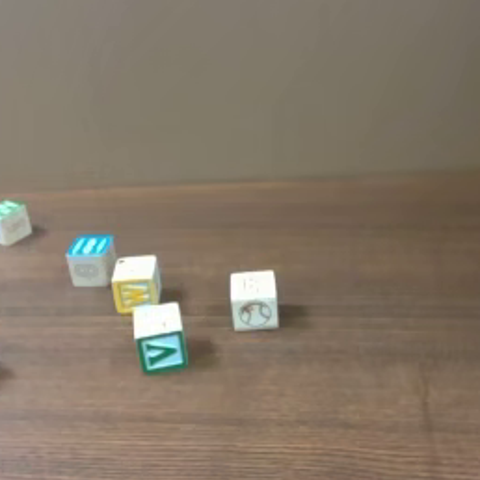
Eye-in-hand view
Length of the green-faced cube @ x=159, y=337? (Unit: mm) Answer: Around 41 mm, longest side.
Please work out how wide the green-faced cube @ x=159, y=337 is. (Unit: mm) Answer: Approximately 28 mm.
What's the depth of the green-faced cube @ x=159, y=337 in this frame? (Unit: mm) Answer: 369 mm or so.
